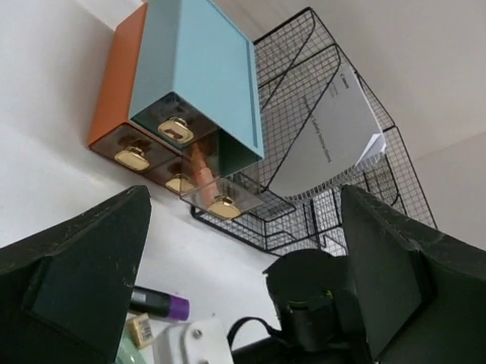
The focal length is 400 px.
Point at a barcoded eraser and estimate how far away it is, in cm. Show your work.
Position in the image: (139, 327)
Opposite edges: (136, 317), (145, 346)
Span in pixels = √((145 − 136)² + (346 − 317)²) = 30 px
Actual span ≈ 3.1 cm
Depth = focal length × actual span ÷ span in pixels = 400 × 3.1 ÷ 30 = 41.3 cm
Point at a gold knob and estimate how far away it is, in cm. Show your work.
Position in the image: (132, 159)
Opposite edges: (120, 151), (149, 165)
Span in pixels = √((149 − 120)² + (165 − 151)²) = 32 px
Actual span ≈ 3.8 cm
Depth = focal length × actual span ÷ span in pixels = 400 × 3.8 ÷ 32 = 47.5 cm
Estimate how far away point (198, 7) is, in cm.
53.2
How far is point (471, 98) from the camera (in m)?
0.94
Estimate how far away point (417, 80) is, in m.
0.89
